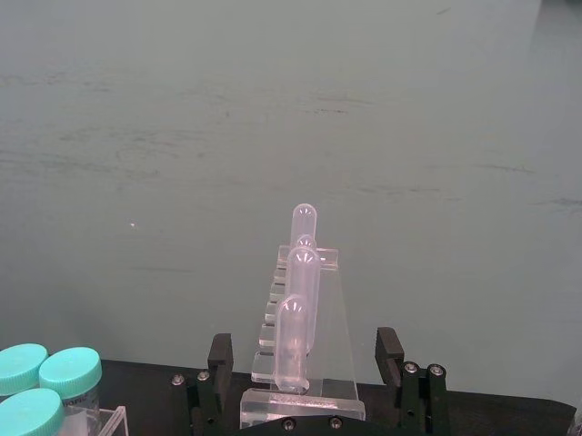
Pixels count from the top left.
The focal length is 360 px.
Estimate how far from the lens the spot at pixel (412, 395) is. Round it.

5 inches

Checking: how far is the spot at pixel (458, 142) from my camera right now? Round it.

22 inches

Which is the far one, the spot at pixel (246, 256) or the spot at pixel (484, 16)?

The spot at pixel (246, 256)

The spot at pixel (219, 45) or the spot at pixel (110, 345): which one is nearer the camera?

The spot at pixel (219, 45)

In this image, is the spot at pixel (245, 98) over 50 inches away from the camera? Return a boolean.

False

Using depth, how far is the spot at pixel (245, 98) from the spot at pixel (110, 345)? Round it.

23 inches

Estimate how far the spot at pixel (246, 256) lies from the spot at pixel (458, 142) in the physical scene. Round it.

16 inches

